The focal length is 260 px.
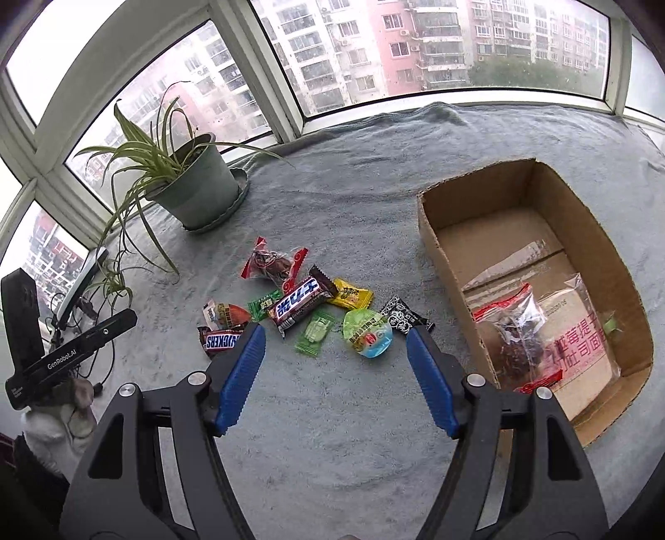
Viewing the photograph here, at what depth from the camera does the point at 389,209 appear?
11.90 inches

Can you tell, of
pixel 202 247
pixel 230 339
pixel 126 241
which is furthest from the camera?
pixel 126 241

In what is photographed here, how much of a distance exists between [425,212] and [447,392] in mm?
200

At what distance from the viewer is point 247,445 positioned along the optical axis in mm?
202

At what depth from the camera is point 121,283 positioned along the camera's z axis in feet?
1.175

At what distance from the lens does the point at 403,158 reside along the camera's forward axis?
1.137 ft

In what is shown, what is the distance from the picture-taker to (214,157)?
34.3cm

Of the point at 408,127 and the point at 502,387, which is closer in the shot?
the point at 502,387

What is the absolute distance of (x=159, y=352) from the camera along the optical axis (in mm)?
296

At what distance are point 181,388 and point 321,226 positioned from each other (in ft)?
0.894

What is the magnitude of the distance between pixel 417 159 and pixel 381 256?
17.3 centimetres

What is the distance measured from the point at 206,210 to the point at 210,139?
114mm

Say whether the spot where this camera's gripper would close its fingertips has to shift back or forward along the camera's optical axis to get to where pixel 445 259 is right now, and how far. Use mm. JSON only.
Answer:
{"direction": "forward", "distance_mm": 50}

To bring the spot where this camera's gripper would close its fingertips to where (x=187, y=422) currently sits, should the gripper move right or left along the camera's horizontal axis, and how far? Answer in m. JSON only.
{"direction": "left", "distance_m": 0.041}

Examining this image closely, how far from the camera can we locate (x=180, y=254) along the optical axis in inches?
15.42

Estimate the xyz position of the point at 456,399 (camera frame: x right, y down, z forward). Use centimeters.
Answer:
(3.9, 4.3, 6.5)

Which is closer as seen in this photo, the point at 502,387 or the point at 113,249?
the point at 502,387

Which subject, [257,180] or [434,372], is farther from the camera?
[257,180]

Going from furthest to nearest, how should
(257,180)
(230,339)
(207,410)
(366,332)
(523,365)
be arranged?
1. (257,180)
2. (230,339)
3. (366,332)
4. (523,365)
5. (207,410)

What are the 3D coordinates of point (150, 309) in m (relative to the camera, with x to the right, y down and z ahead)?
(-0.312, 0.080, 0.348)

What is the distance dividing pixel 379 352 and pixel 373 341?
11 millimetres

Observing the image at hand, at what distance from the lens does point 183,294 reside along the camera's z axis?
33.8 centimetres

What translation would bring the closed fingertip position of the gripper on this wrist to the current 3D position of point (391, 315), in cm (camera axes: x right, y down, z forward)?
(5.2, 1.3, 9.9)

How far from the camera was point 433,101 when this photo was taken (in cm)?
39.2

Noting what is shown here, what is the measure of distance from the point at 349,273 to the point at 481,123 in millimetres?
360

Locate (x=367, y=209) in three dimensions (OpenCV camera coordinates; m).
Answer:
(0.041, -0.066, 0.313)

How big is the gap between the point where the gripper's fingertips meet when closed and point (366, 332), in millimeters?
94
